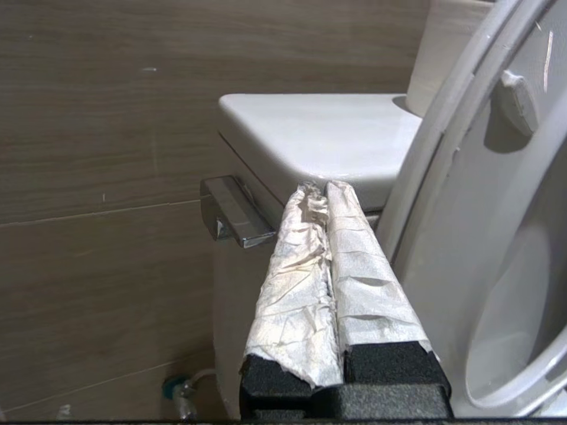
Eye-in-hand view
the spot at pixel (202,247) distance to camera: 56 cm
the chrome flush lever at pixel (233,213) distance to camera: 24 cm
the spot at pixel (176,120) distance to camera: 45 cm
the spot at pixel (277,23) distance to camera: 45 cm
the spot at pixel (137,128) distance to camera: 44 cm
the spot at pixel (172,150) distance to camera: 47 cm
